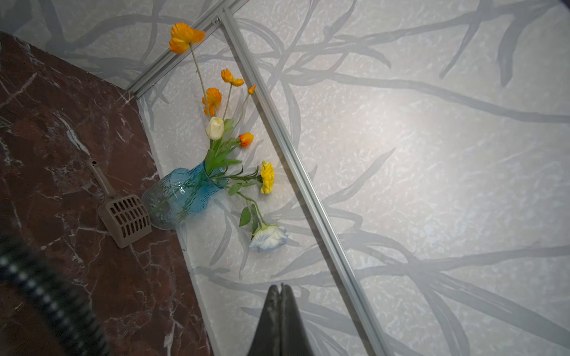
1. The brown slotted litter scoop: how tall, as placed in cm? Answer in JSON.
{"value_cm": 2.5}
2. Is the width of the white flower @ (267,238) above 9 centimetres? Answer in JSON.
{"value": false}
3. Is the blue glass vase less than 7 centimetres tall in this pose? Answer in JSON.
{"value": false}
